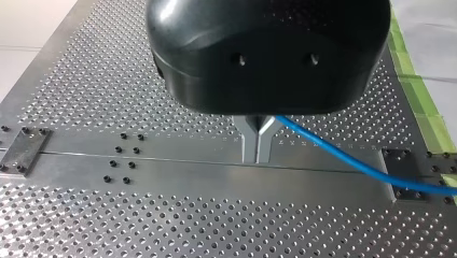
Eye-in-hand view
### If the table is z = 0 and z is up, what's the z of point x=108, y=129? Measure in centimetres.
0.0

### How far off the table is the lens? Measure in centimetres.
43.9

